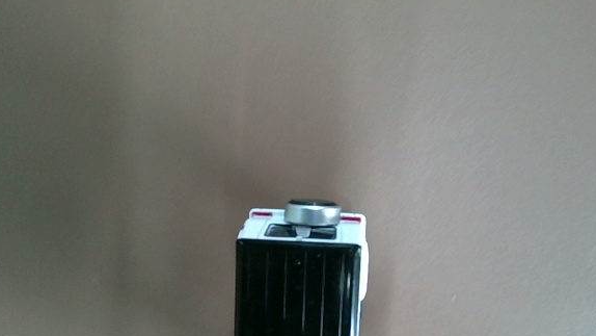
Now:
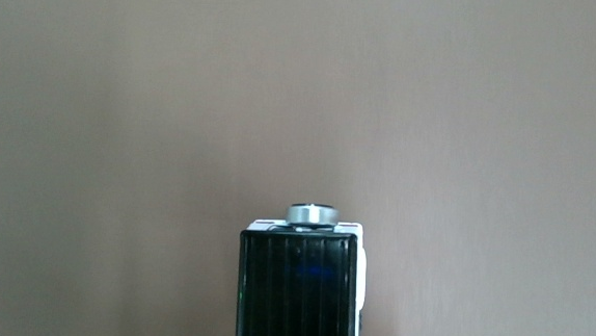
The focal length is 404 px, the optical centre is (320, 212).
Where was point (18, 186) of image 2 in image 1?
out of view
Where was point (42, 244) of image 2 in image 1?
out of view
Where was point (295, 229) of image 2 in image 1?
moved
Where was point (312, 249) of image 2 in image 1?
moved
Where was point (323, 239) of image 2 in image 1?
moved
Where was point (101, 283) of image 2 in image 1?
out of view
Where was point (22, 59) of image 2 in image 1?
out of view
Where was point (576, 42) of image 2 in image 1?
out of view
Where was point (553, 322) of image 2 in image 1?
out of view
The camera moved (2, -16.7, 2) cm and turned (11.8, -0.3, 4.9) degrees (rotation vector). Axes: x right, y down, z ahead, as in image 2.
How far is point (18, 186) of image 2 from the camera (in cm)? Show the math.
Same point in image 1: out of view, so can't triangulate
Depth by eye ≈ 19.5 cm
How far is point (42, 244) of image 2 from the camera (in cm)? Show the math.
Same point in image 1: out of view, so can't triangulate
Depth by eye ≈ 19.2 cm
